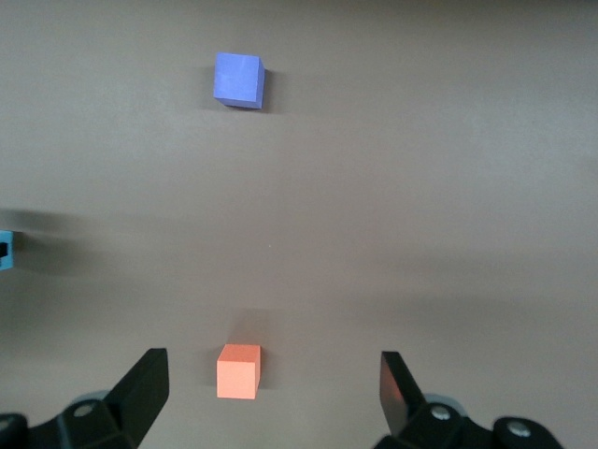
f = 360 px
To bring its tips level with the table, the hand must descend 0.427 m.
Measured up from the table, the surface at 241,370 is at 0.056 m.
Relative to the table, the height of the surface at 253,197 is 0.000 m.
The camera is 0.580 m above the table.
